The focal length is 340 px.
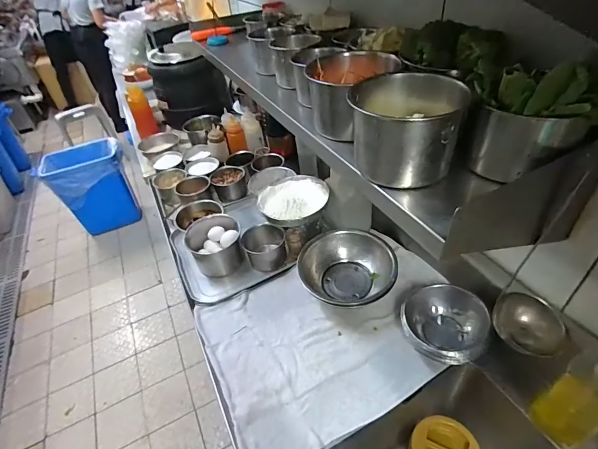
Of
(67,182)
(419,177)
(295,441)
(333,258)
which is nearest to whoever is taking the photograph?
(419,177)

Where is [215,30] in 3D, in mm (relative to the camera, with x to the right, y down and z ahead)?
(-283, -652, 1161)

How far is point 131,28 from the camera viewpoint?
2.317m

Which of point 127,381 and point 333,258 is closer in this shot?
point 333,258

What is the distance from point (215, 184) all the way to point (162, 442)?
1.085 metres

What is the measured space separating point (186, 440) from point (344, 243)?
113.3 centimetres

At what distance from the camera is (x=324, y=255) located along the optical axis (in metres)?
0.888

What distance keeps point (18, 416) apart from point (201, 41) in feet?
5.771

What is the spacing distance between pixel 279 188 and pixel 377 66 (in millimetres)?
518

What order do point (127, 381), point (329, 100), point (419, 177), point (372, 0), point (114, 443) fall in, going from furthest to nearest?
point (127, 381), point (114, 443), point (372, 0), point (329, 100), point (419, 177)

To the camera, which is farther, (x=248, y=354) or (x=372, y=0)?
(x=372, y=0)

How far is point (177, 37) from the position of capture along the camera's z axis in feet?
6.236

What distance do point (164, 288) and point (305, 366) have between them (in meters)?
1.473

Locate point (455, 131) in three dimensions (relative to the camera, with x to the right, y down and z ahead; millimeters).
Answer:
(198, -118, 436)

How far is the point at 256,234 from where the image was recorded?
0.976 metres

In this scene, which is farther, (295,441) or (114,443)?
(114,443)

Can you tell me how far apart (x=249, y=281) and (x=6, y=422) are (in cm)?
143.7

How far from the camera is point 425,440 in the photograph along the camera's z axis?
2.439 feet

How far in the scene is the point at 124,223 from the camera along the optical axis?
242.5 centimetres

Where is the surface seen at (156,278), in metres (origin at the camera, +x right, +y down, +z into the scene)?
(-0.843, 0.322, 2.042)

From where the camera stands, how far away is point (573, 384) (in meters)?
0.565

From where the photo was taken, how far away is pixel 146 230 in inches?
95.06

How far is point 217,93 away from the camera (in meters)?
1.483
